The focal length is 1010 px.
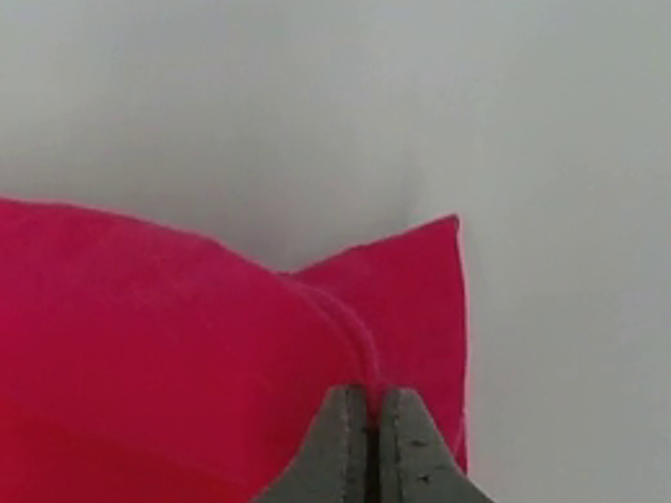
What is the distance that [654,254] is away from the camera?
0.321m

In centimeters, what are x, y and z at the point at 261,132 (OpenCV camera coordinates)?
(-2.4, -3.8, 33.3)

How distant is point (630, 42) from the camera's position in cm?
34.2

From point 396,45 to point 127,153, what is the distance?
9.6cm

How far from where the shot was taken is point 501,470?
0.303 m

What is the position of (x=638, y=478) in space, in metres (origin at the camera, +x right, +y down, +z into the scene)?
(0.093, 0.070, 0.302)

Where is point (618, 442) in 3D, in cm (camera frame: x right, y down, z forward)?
(8.7, 5.9, 30.5)

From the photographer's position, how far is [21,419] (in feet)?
1.048

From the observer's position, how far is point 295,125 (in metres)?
0.334

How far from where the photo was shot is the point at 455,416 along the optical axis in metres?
0.302

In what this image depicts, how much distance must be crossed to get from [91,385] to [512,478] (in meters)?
0.129

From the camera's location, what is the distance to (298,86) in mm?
338

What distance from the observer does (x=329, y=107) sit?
335 millimetres

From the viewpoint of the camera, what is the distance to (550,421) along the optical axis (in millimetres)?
307
